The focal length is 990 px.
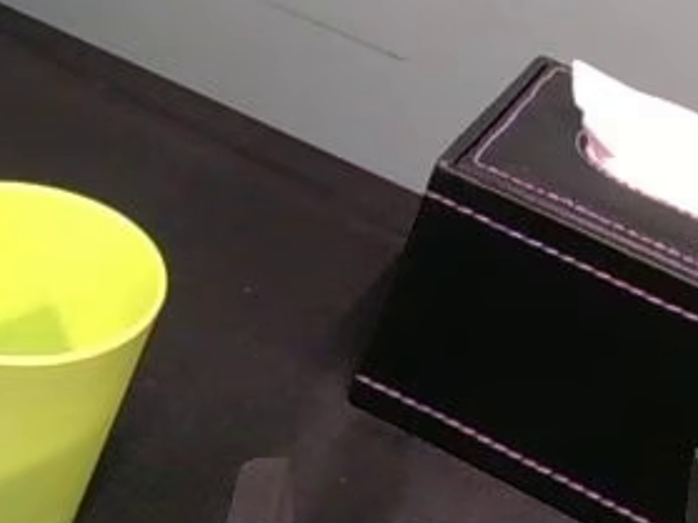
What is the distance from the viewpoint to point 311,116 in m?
0.76

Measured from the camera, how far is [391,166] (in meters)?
0.75

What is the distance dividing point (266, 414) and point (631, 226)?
0.421ft

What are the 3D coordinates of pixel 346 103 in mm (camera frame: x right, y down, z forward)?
(-1, -119, 738)

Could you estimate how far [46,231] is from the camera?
244mm

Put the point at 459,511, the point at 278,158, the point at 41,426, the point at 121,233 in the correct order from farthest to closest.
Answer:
1. the point at 278,158
2. the point at 459,511
3. the point at 121,233
4. the point at 41,426

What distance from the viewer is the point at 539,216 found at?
0.27 meters

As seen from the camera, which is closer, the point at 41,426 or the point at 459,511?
the point at 41,426

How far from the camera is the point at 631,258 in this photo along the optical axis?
269 millimetres

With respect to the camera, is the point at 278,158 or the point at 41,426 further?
the point at 278,158

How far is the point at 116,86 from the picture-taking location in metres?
0.46

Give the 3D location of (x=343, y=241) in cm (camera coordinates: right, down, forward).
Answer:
(-0.1, -0.9, 40.9)

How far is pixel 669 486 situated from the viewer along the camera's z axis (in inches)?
11.65

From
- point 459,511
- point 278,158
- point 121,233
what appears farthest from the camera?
point 278,158

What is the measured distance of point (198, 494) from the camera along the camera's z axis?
0.29 m

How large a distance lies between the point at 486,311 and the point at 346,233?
12.9 cm

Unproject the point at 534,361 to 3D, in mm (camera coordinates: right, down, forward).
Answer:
(56, 30, 296)

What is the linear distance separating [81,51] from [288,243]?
0.539 feet

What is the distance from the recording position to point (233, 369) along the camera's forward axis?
13.07 inches

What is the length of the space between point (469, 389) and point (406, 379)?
0.83 inches

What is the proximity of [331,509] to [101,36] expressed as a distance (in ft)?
1.97

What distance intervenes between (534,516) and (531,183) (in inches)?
4.18
